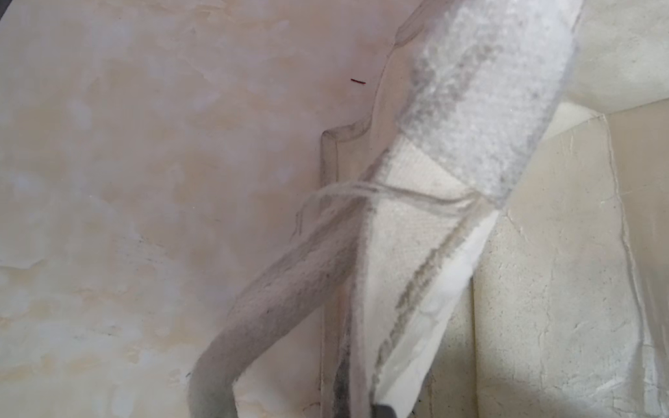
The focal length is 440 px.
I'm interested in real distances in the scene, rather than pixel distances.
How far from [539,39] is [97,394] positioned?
29.9 cm

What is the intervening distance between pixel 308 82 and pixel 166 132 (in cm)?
12.3

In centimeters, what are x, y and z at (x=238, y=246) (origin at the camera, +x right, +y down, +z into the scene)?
(-6.9, 2.4, 32.0)

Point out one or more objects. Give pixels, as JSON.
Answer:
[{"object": "handle strap", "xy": [267, 304]}]

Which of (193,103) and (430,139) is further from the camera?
(193,103)

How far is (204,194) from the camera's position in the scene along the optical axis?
326mm

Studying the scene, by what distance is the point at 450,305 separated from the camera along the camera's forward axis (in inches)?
3.85

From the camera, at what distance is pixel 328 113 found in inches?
14.55

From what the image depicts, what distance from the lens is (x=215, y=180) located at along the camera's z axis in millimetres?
331

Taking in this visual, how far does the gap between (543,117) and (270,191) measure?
0.266 meters

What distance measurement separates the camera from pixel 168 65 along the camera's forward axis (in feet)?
1.155

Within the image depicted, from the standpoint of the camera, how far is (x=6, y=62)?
1.067 ft

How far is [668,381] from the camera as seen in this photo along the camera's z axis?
9.82 inches

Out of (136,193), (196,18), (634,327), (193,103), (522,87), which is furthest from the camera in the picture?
(196,18)

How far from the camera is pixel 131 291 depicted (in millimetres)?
296

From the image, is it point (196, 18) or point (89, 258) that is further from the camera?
point (196, 18)

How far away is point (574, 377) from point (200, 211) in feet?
0.911

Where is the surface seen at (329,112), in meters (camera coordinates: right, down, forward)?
(-0.003, -0.078, 0.370)
